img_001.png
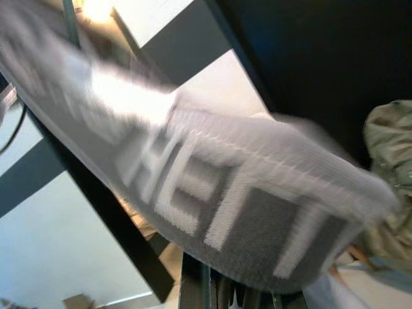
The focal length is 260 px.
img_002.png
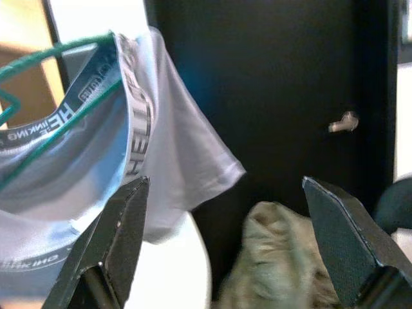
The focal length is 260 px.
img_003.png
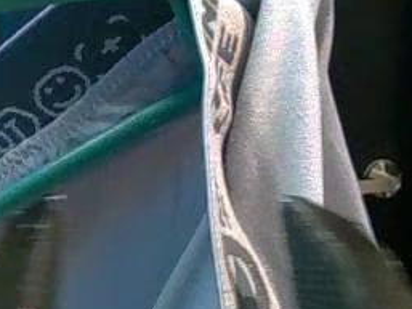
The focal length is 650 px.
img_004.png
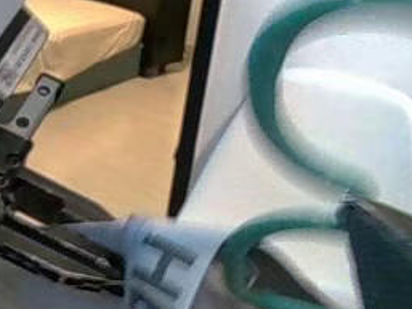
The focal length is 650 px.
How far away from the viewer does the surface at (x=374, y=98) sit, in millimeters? 953 mm.
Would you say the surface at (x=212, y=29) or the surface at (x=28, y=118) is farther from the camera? The surface at (x=212, y=29).
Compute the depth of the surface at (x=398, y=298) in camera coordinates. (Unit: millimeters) 96 mm.
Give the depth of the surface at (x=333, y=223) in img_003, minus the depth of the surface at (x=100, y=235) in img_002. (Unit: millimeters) 28 mm.
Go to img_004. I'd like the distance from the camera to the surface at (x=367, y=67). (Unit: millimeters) 967 mm.
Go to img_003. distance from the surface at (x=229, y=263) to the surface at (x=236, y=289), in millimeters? 4 mm.
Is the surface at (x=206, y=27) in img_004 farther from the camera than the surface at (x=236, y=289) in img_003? Yes.
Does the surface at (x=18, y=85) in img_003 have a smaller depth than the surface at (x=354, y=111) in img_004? Yes.
